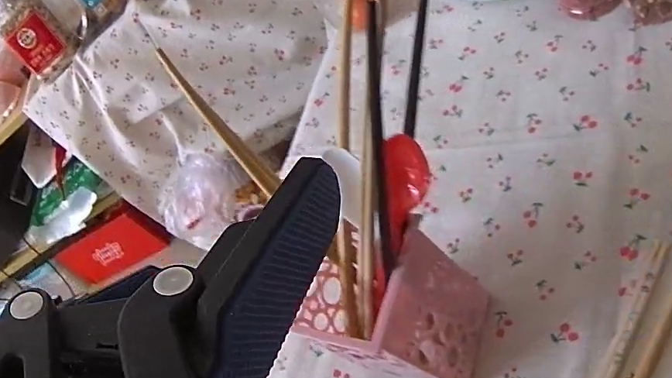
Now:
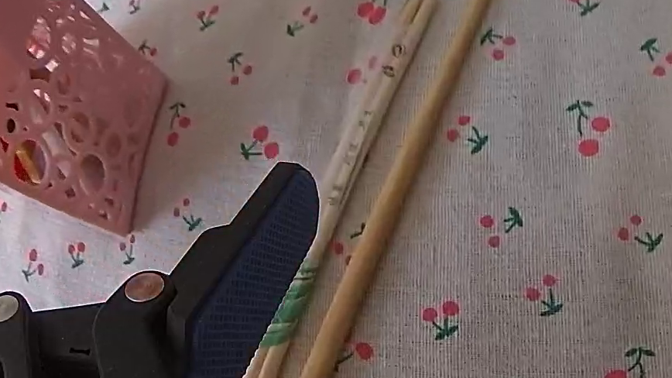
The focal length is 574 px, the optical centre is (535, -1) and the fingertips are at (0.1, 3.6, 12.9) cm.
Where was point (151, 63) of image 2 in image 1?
[483, 288]
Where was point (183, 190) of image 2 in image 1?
[510, 363]
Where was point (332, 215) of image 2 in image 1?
[614, 370]
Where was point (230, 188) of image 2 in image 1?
[545, 359]
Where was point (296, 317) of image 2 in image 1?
out of view
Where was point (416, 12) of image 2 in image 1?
[658, 253]
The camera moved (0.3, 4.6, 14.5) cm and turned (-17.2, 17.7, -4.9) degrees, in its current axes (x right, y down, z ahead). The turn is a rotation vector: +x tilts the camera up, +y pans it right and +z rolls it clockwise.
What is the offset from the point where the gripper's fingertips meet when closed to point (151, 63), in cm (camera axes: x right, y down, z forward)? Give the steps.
Match in image 1: (483, 288)
Lens distortion: too large to triangulate
Estimated depth ≈ 18.1 cm
Right of the camera ≈ -14.6 cm
Down from the camera ≈ 2.4 cm
From the fingertips = (right, down, depth) - fingertips = (-14.6, 2.4, 18.1) - (0.1, 3.6, 12.9) = (-14.7, -1.2, 5.2) cm
Between the fingers? no
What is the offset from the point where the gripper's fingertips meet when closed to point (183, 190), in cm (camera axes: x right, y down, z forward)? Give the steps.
Match in image 1: (510, 363)
Lens distortion: too large to triangulate
Estimated depth ≈ 16.6 cm
Right of the camera ≈ -12.4 cm
Down from the camera ≈ 6.7 cm
From the fingertips = (right, down, depth) - fingertips = (-12.4, 6.7, 16.6) - (0.1, 3.6, 12.9) = (-12.5, 3.1, 3.7) cm
Between the fingers? no
